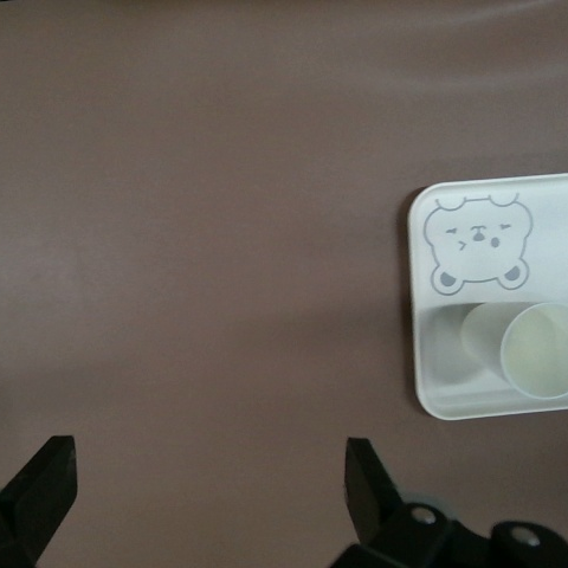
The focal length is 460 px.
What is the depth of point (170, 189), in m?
0.419
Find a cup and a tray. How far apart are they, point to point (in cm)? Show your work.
Cup: at (512, 342), depth ≈ 36.3 cm
Tray: at (512, 239), depth ≈ 42.7 cm
Offset in the image plane ≈ 9.7 cm
Depth offset = 42.7 - 36.3 = 6.4 cm
Distance = sqrt(offset in the image plane^2 + depth offset^2) = sqrt(9.7^2 + 6.4^2) = 11.6 cm
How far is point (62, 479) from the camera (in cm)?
14.1
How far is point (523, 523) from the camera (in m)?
0.100
